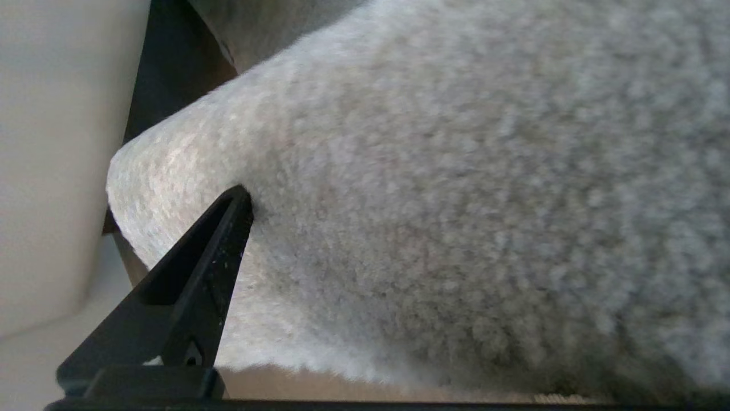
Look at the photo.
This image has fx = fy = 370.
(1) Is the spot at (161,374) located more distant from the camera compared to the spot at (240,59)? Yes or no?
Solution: No
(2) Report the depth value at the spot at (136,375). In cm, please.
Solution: 5.8 cm
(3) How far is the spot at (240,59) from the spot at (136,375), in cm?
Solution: 39.2 cm
